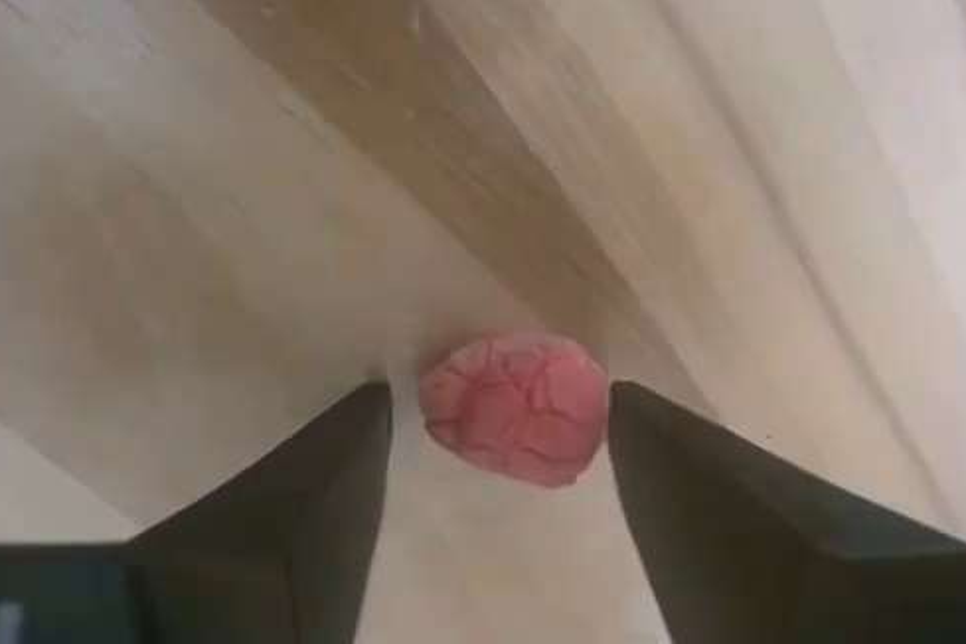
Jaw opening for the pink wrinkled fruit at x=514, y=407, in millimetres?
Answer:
28 mm
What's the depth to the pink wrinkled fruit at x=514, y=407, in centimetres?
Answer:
9.5 cm
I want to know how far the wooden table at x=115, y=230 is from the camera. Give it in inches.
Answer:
3.6 in
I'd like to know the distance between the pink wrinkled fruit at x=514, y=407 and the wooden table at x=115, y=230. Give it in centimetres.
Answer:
6.3 cm
